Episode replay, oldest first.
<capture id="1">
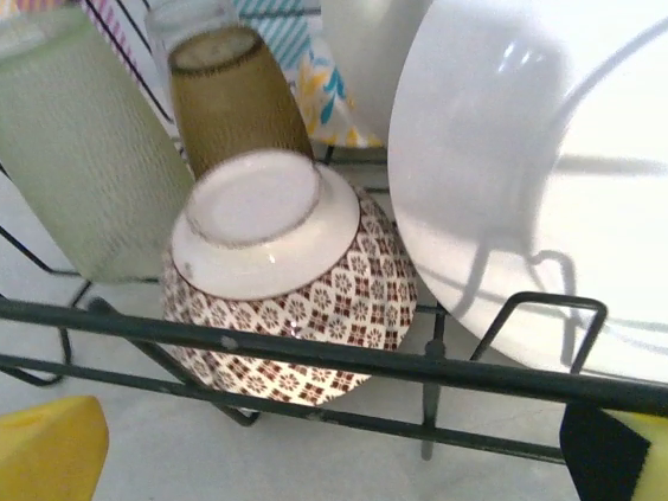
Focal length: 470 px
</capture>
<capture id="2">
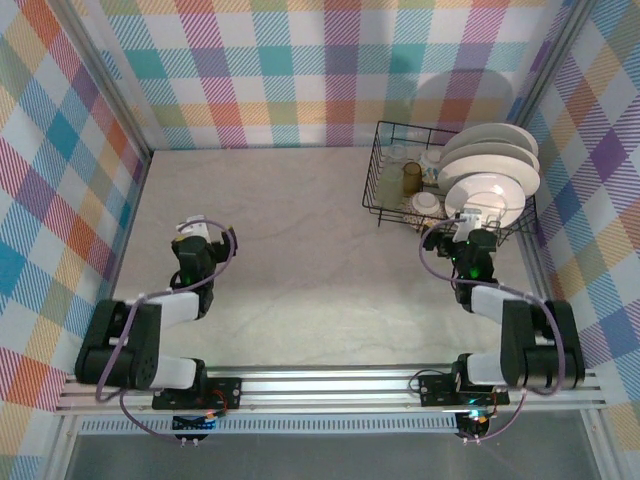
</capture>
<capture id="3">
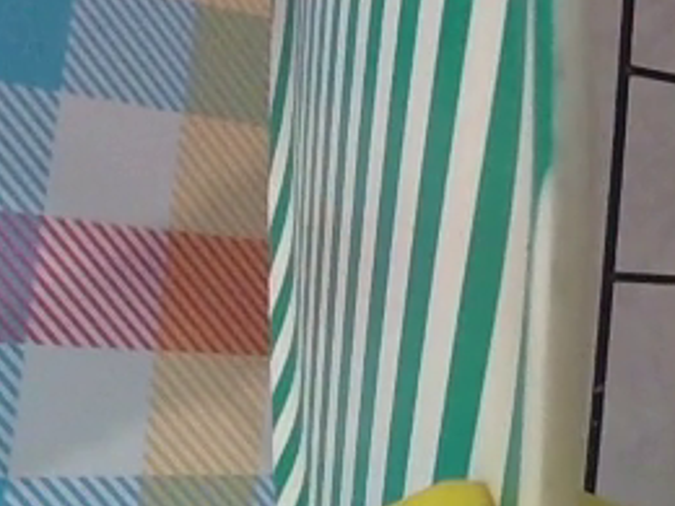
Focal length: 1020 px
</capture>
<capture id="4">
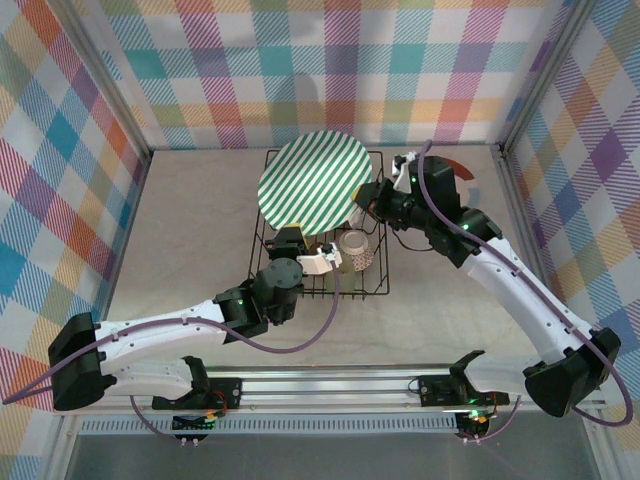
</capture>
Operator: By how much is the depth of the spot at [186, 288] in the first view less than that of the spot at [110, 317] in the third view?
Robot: 584 millimetres
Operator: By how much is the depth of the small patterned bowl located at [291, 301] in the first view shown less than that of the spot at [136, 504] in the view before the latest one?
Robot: 597 millimetres
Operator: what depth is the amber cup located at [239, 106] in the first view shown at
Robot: roughly 226 millimetres
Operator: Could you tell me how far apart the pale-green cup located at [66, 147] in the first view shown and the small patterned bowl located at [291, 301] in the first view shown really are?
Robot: roughly 119 millimetres
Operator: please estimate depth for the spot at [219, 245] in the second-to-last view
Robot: roughly 791 millimetres
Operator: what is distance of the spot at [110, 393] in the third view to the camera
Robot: roughly 752 millimetres
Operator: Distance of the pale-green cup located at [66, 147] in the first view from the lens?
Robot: roughly 192 millimetres
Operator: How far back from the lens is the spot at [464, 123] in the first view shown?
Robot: roughly 134 millimetres
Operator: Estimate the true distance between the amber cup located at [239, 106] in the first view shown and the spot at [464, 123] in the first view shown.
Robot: roughly 129 millimetres
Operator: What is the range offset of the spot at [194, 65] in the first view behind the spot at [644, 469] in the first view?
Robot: roughly 150 millimetres
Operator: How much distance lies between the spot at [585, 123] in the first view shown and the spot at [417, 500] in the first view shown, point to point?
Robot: roughly 144 millimetres
